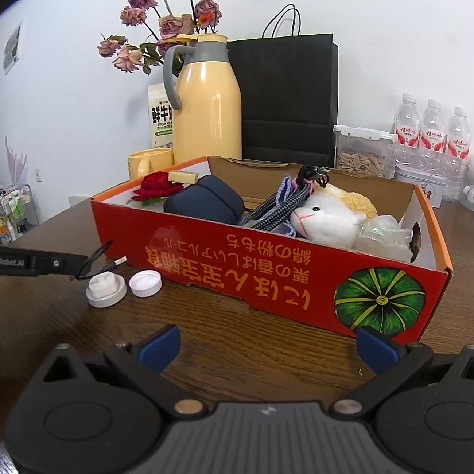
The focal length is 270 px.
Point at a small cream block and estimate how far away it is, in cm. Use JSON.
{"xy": [183, 177], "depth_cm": 27.9}
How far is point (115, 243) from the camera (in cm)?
25.1
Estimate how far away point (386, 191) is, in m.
0.332
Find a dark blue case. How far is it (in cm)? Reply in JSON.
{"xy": [205, 204], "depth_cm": 26.3}
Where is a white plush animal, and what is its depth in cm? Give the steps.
Pixel: (327, 219)
Edge pixels: (305, 202), (352, 246)
Span in the image = √((352 - 305)² + (246 - 202)²) = 64 px
True span ≈ 5.8 cm
Distance = focal length · true span / span in the image = 270 · 5.8 / 64 = 24.5 cm
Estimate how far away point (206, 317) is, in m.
0.205
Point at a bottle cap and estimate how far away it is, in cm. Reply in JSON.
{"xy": [145, 283], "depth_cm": 22.1}
